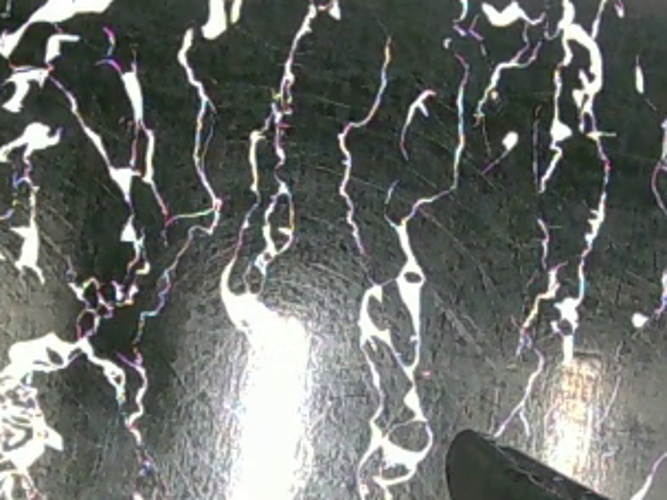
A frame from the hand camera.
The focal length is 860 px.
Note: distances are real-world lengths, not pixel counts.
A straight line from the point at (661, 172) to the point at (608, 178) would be 23 mm long.
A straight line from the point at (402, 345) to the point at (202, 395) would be 80 mm long.
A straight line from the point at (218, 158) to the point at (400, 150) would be 70 mm long.
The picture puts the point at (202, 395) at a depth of 314 mm.
